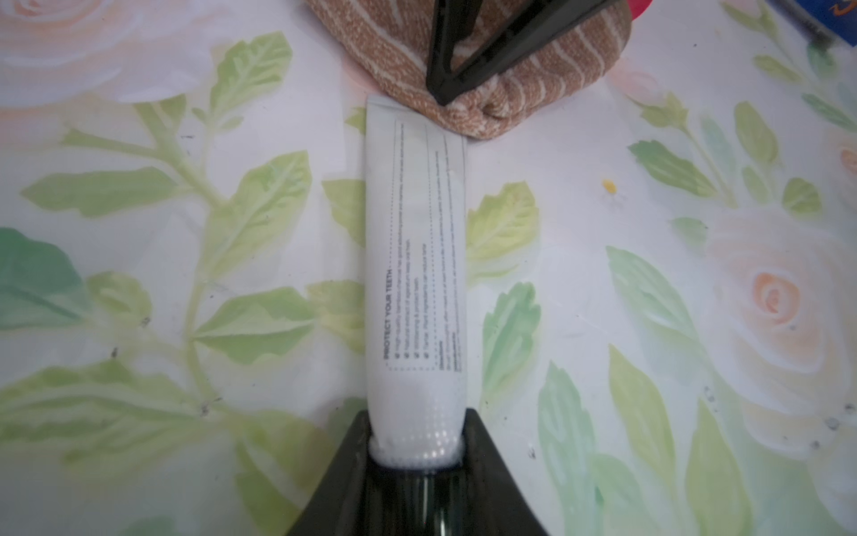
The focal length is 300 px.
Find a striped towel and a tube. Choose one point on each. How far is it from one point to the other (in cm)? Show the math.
Striped towel: at (382, 30), depth ≈ 14.4 cm
Tube: at (415, 155), depth ≈ 13.0 cm
Gap across the image ≈ 6.2 cm
Depth gap = 14.4 − 13.0 = 1.4 cm
Straight-line distance = √(gap across the image² + depth gap²) = √(6.2² + 1.4²) = 6.4 cm
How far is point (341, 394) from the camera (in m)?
0.098
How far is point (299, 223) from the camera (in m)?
0.115
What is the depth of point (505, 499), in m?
0.063
